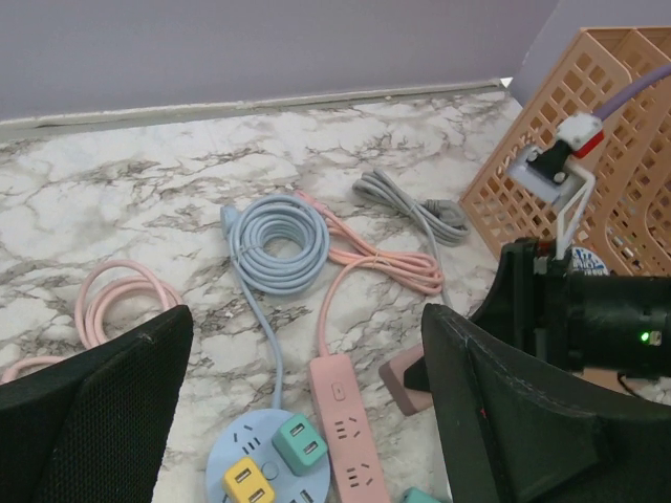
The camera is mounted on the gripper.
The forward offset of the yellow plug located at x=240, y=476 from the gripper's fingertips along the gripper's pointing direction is 1.2 cm.
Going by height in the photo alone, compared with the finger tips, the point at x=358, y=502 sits lower.
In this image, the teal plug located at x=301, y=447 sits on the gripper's left.
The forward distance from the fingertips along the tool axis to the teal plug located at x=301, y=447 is 3.5 cm.
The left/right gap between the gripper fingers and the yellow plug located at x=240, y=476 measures 6.1 cm to the left.
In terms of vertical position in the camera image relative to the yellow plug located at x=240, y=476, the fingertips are further up.
